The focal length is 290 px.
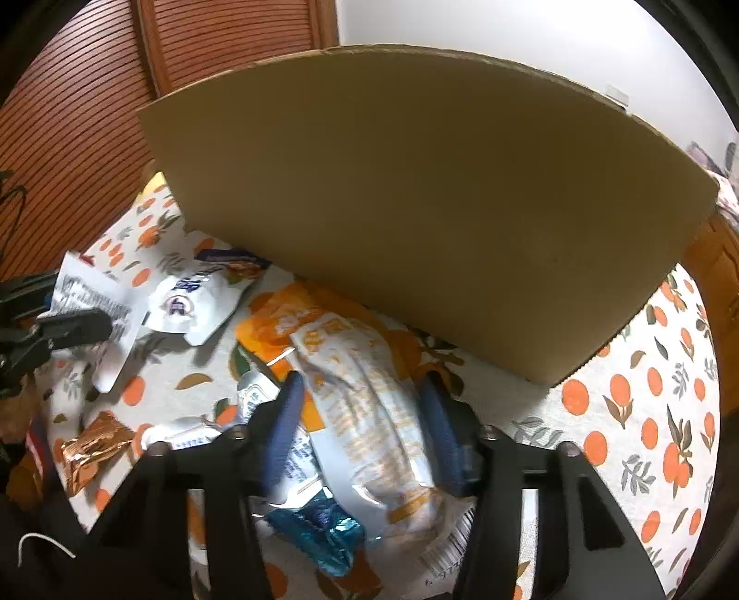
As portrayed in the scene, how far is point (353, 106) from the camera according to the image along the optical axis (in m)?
0.066

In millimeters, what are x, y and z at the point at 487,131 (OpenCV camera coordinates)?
(30, -42, 54)

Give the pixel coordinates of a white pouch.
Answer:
[199,300]

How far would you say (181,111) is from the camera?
9.9 centimetres

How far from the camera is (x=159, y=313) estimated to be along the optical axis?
5.31 inches

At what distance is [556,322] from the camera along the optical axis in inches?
3.38

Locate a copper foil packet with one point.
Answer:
(93,450)

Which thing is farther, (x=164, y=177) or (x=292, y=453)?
(x=164, y=177)

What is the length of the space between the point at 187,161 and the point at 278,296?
0.107m

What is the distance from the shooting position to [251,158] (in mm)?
106

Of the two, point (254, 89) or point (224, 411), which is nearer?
point (254, 89)

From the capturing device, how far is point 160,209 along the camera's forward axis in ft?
0.847

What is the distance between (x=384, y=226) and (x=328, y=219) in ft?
0.089

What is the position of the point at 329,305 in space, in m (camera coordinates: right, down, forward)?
(-0.017, 0.000, 0.153)

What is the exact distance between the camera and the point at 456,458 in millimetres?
70

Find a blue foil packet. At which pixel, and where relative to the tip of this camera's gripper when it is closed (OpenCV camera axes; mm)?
(319,530), offset (-17, 48, -48)

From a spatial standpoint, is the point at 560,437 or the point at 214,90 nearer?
the point at 214,90

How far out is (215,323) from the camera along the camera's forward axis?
0.459ft

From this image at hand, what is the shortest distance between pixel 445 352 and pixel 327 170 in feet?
0.331

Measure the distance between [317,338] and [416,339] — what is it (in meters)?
0.052
